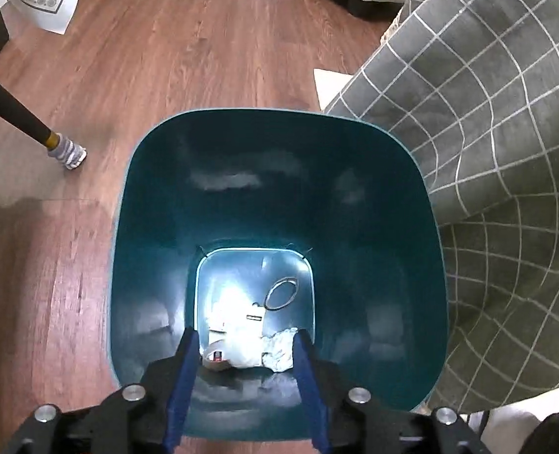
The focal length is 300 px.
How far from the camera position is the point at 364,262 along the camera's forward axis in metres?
0.32

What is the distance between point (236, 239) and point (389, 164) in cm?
27.3

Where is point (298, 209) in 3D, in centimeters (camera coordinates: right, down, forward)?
(2.4, -2.2, 37.4)

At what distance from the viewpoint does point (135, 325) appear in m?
0.18

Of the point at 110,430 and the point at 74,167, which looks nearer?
the point at 110,430

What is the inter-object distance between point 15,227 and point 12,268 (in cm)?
8.3

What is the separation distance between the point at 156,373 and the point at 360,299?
27.2 centimetres

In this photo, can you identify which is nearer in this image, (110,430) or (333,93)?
(110,430)

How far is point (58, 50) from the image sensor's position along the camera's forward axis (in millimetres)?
619

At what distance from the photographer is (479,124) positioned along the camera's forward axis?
191 millimetres

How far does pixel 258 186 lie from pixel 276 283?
18.7 cm

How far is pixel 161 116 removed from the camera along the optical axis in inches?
21.61

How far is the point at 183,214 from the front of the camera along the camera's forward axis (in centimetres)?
32.8

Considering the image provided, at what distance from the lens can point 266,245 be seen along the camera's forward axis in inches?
18.48

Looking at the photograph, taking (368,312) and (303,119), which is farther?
(368,312)

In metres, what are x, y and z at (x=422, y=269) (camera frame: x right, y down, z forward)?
(0.113, 0.030, 0.217)

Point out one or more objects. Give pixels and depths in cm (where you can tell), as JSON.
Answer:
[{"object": "teal waste bin", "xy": [276, 170], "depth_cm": 29.4}, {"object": "grey checked tablecloth", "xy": [532, 141]}, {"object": "wood floor", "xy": [257, 62], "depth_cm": 64.7}]

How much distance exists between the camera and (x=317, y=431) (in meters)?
0.07
